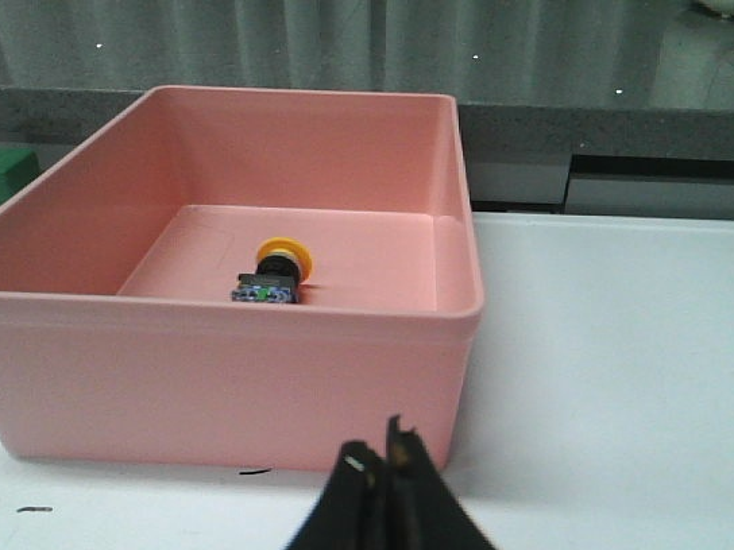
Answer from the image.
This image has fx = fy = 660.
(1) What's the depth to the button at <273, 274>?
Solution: 42.7 centimetres
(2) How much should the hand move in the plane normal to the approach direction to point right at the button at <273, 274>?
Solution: left by 6.8 centimetres, down by 5.9 centimetres
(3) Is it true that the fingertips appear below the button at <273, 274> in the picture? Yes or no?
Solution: yes
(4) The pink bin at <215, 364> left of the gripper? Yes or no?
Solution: yes
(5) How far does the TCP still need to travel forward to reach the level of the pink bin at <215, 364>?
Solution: 15.8 centimetres
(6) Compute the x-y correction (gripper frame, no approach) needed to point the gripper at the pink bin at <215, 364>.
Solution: left by 7.0 centimetres, down by 5.1 centimetres
